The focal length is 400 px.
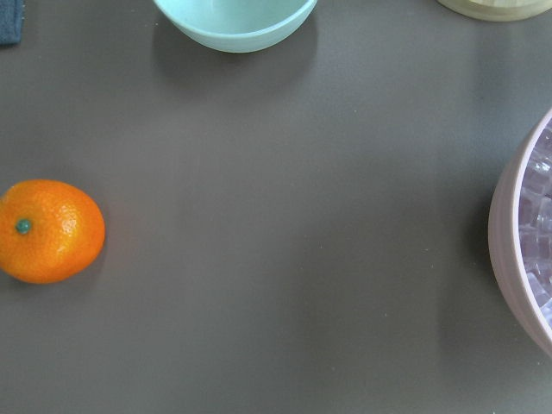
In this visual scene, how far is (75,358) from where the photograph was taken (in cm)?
29.5

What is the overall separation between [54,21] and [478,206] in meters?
0.381

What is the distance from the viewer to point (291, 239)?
11.94 inches

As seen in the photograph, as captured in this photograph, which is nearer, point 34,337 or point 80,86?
point 34,337

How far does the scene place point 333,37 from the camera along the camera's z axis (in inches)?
12.93

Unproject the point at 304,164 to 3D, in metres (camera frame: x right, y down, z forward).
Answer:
(0.022, -0.032, 0.312)

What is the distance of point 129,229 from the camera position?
1.015 feet

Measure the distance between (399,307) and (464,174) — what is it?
113mm

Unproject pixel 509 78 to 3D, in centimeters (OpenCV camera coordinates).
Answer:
(18.5, -10.1, 31.6)

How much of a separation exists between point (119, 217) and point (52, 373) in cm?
12.4

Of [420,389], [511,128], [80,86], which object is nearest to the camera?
[420,389]

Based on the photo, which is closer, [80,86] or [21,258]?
[21,258]

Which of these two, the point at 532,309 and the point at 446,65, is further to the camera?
the point at 446,65

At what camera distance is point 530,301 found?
193 mm

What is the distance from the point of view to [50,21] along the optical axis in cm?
34.3

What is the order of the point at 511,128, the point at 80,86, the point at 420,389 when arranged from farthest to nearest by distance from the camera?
the point at 80,86 → the point at 511,128 → the point at 420,389

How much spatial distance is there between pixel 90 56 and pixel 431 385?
372 mm

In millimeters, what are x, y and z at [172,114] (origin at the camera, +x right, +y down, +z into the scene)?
(-85, -74, 324)

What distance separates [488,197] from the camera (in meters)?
0.302

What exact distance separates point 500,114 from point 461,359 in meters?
0.188

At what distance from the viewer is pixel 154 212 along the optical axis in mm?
311

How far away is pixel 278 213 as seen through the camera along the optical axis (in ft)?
1.007

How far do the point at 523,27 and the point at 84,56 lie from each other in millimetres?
363
